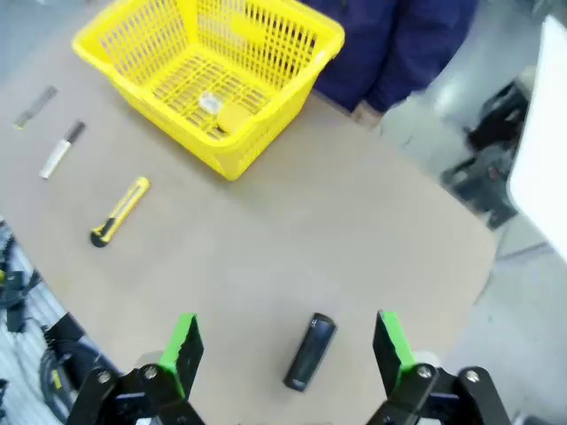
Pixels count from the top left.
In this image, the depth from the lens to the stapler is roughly forty-two centimetres.
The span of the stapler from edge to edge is four centimetres.
